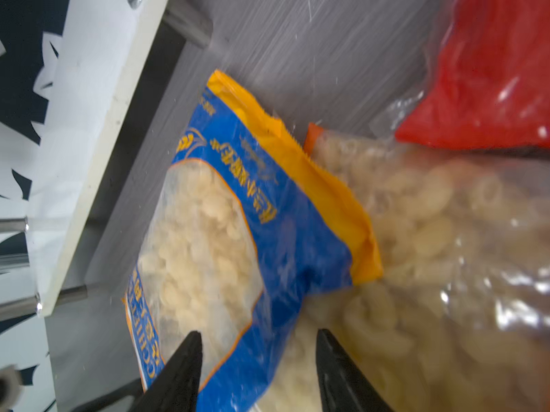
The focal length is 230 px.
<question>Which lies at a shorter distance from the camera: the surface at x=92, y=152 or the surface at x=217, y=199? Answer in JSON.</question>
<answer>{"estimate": "surface at x=217, y=199"}</answer>
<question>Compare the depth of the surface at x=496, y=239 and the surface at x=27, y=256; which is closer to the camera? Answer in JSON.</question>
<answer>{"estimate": "surface at x=496, y=239"}</answer>
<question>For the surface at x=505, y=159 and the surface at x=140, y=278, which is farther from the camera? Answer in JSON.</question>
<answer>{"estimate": "surface at x=140, y=278"}</answer>
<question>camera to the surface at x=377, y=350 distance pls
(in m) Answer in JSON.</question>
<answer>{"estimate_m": 0.087}</answer>
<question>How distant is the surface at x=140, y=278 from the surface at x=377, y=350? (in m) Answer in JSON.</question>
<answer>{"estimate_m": 0.188}</answer>
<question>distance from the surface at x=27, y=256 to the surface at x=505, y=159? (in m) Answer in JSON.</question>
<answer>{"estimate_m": 1.029}</answer>
